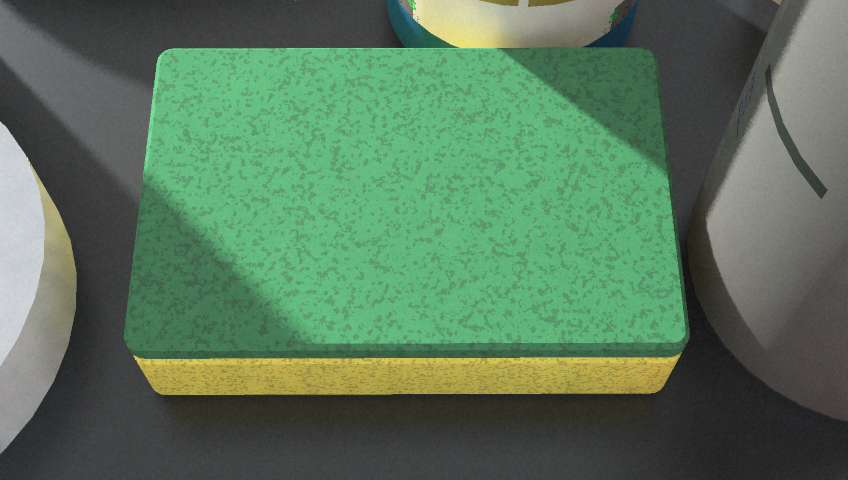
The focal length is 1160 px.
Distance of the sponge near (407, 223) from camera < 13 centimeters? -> no
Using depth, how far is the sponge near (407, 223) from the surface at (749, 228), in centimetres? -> Estimated: 6.5 centimeters.
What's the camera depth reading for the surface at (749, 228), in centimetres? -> Its depth is about 21.0 centimeters.
